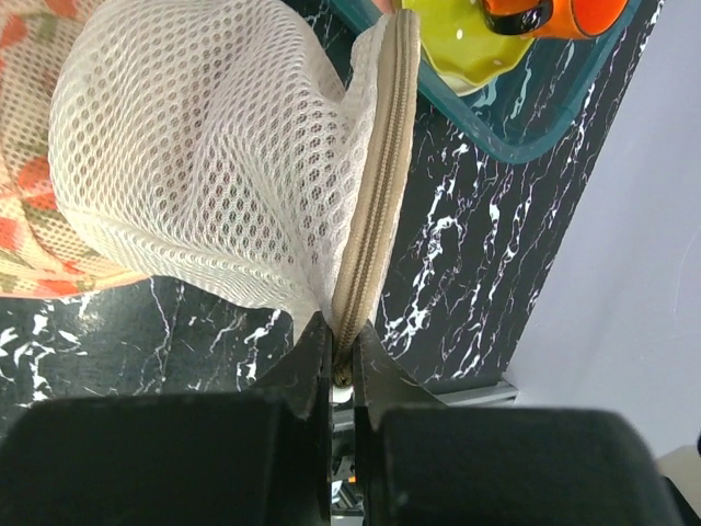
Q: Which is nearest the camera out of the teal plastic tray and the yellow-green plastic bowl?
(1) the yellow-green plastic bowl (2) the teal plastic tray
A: (1)
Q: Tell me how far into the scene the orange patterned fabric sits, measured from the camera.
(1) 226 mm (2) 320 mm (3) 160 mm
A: (1)
